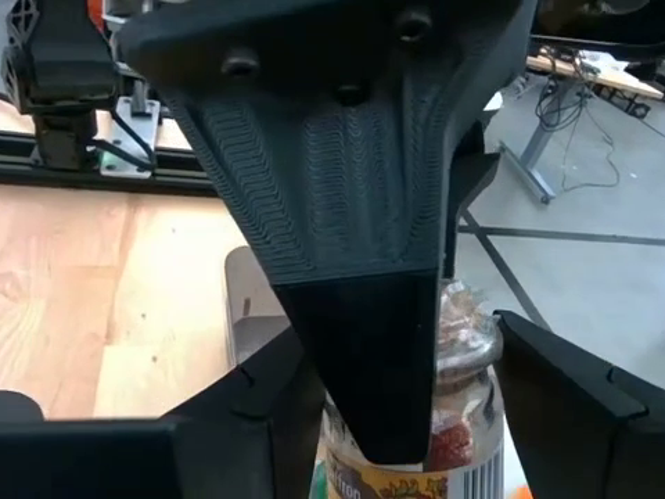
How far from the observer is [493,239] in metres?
2.23

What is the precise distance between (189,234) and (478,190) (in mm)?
401

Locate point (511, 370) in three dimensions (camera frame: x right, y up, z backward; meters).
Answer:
(0.036, -0.024, -0.088)

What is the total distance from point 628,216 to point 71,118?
323.1 cm

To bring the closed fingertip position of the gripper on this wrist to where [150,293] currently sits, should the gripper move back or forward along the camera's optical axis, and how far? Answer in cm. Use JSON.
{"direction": "forward", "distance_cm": 30.7}

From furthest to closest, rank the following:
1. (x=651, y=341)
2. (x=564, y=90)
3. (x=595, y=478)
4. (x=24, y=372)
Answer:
(x=564, y=90)
(x=651, y=341)
(x=24, y=372)
(x=595, y=478)

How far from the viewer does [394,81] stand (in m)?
0.07

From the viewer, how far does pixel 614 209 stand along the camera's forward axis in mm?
2834

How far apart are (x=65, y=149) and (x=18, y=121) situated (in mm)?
136

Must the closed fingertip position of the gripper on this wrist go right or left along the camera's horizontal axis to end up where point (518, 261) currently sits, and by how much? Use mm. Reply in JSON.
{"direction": "right", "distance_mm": 893}

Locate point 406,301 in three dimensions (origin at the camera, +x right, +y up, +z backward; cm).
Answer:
(1.2, -0.8, -7.1)

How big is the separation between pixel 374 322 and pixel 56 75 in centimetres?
45.1

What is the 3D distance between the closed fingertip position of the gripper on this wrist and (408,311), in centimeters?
3.8

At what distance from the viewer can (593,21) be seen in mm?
115

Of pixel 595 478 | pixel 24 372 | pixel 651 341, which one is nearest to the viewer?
pixel 595 478

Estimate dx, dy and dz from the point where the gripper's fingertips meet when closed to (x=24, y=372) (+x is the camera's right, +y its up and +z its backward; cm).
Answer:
(-23.9, -6.9, -22.7)

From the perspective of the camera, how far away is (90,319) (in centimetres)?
38.0

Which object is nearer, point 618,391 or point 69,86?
point 618,391

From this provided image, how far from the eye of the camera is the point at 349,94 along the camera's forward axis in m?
0.07

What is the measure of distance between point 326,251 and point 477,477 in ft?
0.18

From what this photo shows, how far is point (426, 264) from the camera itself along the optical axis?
0.227 ft

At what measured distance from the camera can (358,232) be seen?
72 mm

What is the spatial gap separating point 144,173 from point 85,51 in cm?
13.4

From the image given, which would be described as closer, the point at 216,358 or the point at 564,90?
the point at 216,358

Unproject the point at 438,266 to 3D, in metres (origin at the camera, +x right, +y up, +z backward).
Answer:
(0.017, -0.003, -0.069)

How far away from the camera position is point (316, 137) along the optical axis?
0.236ft

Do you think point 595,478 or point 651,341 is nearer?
point 595,478
